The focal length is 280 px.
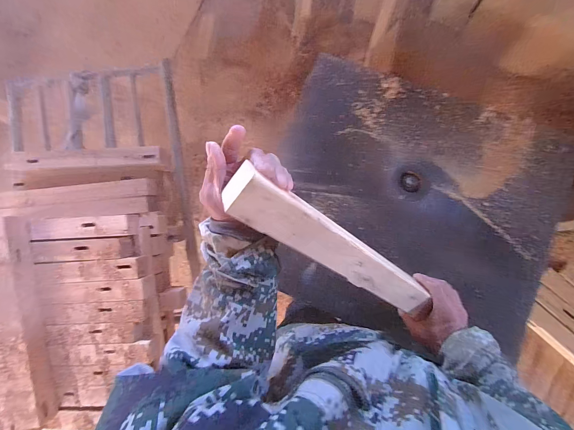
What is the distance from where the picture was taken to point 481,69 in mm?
1410

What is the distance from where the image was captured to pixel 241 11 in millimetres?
1588

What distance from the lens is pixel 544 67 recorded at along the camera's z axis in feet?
4.047

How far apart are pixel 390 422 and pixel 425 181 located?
1.645ft

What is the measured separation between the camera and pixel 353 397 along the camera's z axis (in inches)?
10.64

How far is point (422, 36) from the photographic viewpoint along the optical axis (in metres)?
1.514

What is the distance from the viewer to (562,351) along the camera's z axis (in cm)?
75.8

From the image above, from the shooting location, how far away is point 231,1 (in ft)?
5.303

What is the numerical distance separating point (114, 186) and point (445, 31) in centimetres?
171.0

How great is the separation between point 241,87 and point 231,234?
4.538 feet

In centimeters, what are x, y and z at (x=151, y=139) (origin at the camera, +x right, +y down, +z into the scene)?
(-45.4, -25.5, 92.8)

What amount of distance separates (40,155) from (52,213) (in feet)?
0.741

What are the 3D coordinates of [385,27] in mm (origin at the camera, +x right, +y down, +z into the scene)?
(368, -697, 1027)

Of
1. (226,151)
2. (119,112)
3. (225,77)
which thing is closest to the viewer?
(226,151)

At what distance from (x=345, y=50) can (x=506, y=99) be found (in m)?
0.851

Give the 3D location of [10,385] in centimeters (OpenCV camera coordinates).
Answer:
(-66.4, 41.1, 66.4)

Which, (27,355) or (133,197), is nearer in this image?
(27,355)

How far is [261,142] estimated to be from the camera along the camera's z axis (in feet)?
4.840

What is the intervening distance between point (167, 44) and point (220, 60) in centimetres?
38.3

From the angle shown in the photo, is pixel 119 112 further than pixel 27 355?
Yes

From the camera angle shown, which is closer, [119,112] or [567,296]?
[567,296]

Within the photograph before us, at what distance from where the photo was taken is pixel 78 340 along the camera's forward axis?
0.706 meters

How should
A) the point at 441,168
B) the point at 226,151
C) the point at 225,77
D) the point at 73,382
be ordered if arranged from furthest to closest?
the point at 225,77, the point at 73,382, the point at 441,168, the point at 226,151
